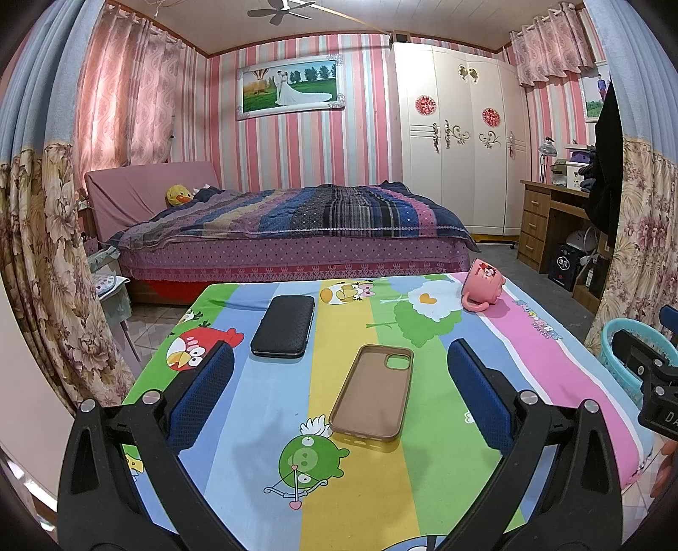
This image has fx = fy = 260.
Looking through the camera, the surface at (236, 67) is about 95.7 in away.
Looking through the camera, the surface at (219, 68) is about 95.1 in away.
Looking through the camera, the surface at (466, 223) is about 99.4 in away.
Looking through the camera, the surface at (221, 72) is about 96.3 in away.
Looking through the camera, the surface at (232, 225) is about 48.4 in away.
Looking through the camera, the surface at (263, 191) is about 112.6 in away.
